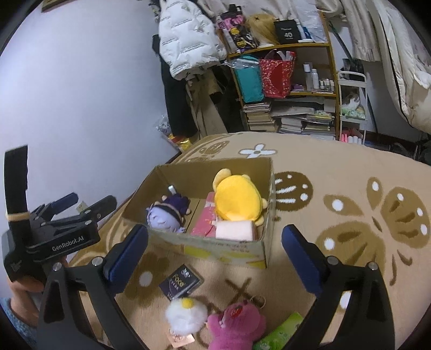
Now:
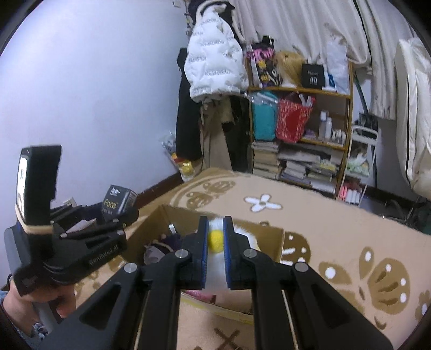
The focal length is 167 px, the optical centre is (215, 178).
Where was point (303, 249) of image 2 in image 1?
[305, 186]
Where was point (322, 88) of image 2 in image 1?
[299, 41]
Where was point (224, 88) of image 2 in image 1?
[202, 60]
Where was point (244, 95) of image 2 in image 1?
[225, 63]
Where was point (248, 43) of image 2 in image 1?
[217, 15]
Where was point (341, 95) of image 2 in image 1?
[320, 44]
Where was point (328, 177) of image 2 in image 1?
[326, 126]
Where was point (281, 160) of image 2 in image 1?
[275, 118]
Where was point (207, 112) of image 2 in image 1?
[193, 87]
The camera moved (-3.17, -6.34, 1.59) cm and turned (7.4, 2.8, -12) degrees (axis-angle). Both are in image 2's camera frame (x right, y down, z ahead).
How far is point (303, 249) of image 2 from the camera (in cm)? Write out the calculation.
Same point in image 1: (305, 186)
Lens distortion: too large to triangulate
Estimated depth ≈ 30.9 cm
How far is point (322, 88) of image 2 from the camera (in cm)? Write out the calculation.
Same point in image 1: (299, 41)
Lens distortion: too large to triangulate
Estimated depth ≈ 72.9 cm
